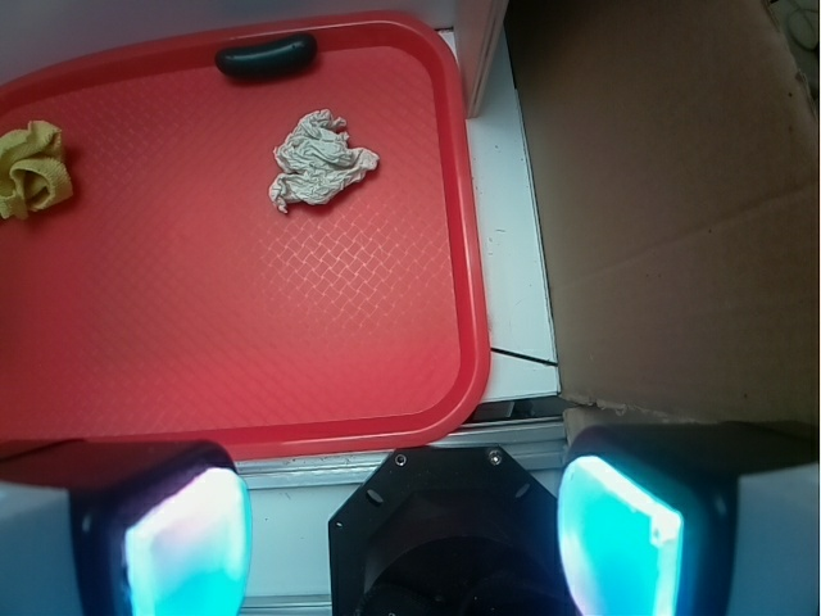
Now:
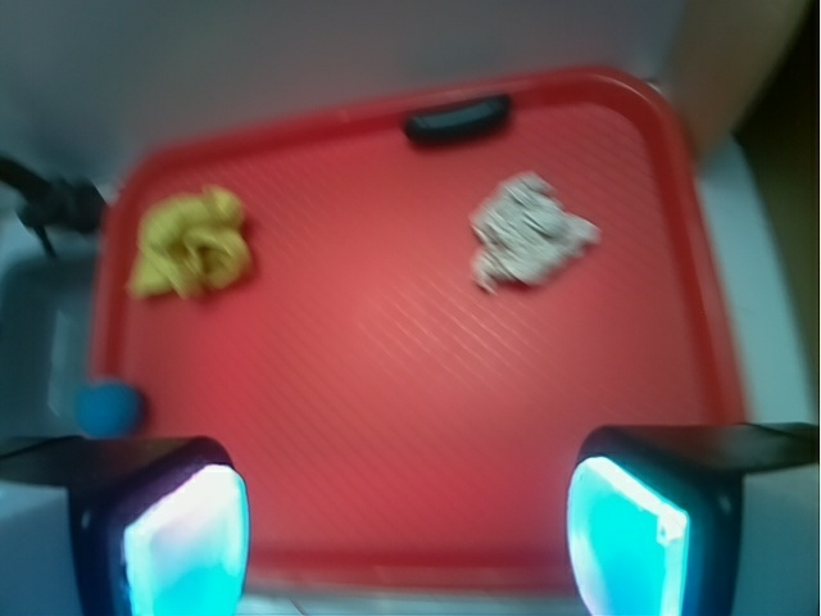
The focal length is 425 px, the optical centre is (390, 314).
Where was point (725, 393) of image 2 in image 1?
[471, 297]
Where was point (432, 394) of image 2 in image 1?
[239, 303]
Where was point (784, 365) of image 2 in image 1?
[530, 276]
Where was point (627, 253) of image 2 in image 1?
[406, 182]
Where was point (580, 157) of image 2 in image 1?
[374, 96]
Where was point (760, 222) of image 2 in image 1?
[522, 158]
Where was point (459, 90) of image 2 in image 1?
[267, 28]
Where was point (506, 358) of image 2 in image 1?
[301, 271]
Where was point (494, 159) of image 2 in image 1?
[300, 95]
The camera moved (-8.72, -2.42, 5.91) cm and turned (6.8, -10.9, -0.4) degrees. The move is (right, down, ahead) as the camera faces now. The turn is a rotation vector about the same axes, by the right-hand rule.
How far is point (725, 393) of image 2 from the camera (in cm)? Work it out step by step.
Match in image 1: (471, 297)
Lens distortion: too large to triangulate
Depth ≈ 25.1 cm
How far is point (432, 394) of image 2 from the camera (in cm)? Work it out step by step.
Match in image 1: (239, 303)
Lens distortion: small
With the camera's turn undone = (239, 303) rotated by (-6.8, 10.9, 0.4) degrees = (325, 352)
Parallax in x = 325 - 432 = -107 px
Pixels from centre = 325 - 390 = -65 px
Depth = (focal length · move right - pixels from centre · move ahead) / parallax = (425 · (-8.72) - (-65) · 5.91) / (-107) = (-3706 - (-384.15)) / (-107) = -3321.85 / (-107) = 31.0 cm
